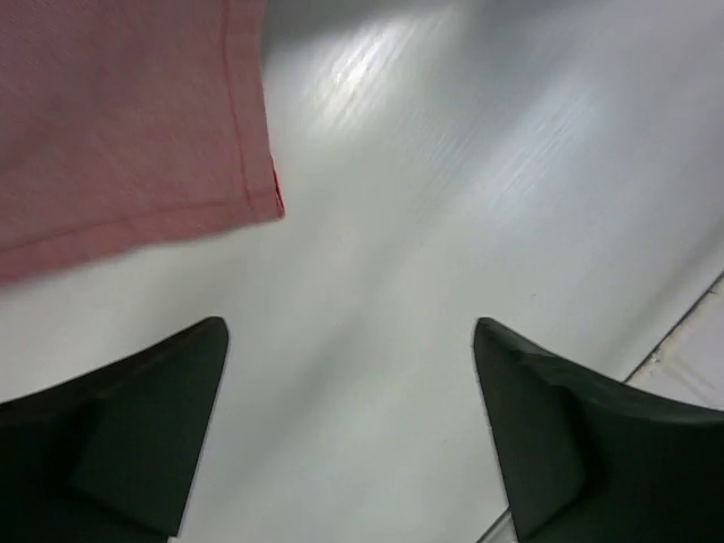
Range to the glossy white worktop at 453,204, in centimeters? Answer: 28.8
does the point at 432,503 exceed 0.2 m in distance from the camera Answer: Yes.
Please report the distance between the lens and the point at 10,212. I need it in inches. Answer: 9.6
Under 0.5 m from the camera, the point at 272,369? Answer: Yes.
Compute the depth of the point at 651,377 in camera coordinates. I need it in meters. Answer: 0.341
